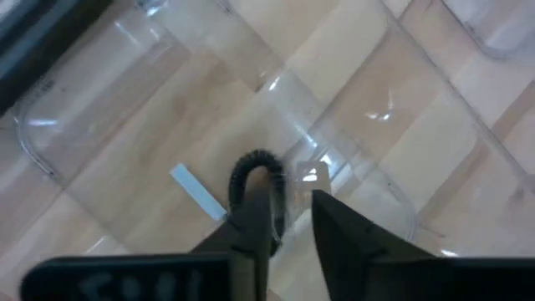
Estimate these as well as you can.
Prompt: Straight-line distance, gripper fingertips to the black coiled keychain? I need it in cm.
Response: ~8.0 cm

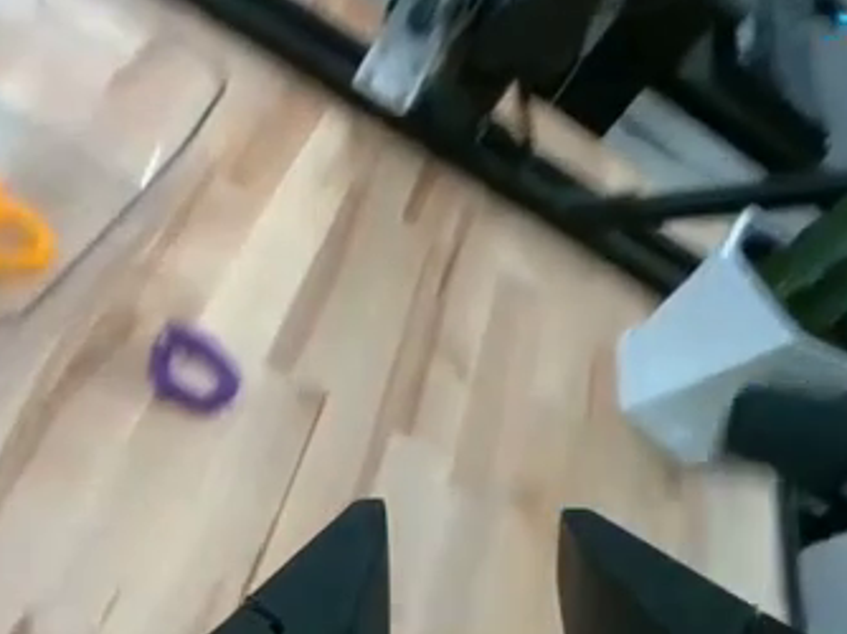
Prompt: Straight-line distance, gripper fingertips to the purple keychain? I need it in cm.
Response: ~41.0 cm

